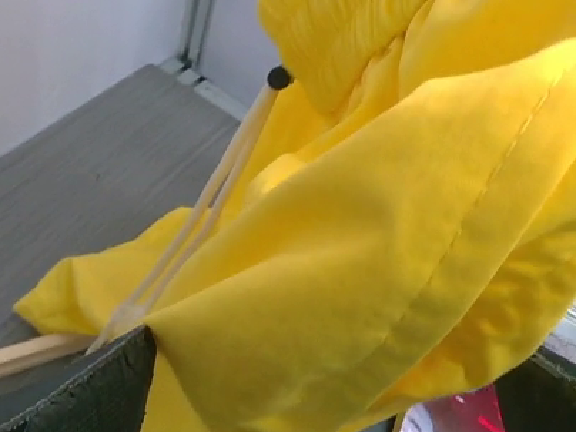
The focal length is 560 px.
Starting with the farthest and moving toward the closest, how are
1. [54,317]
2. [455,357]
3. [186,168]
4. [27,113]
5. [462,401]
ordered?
[186,168]
[27,113]
[54,317]
[462,401]
[455,357]

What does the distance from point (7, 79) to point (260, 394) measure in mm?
593

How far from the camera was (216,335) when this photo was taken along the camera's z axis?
12.2 cm

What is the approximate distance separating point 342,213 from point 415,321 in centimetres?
2.4

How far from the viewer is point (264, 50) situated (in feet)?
2.727

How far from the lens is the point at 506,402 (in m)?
0.132

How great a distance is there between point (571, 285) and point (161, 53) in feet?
2.730

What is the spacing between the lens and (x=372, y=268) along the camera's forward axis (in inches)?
3.79

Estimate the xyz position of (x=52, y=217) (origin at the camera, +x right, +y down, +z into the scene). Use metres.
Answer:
(-0.253, 0.003, 0.630)

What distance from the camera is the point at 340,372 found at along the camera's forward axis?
109 millimetres

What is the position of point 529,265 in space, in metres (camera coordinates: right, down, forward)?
(0.042, 0.009, 0.093)

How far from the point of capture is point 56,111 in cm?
71.2

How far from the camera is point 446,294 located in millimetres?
92

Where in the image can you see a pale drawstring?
[213, 207]

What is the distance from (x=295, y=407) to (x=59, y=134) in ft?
2.156

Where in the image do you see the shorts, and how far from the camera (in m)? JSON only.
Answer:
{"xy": [454, 207], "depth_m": 0.090}

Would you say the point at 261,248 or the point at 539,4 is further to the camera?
the point at 261,248

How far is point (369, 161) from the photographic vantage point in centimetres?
9.9

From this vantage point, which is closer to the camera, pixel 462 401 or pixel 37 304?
pixel 462 401
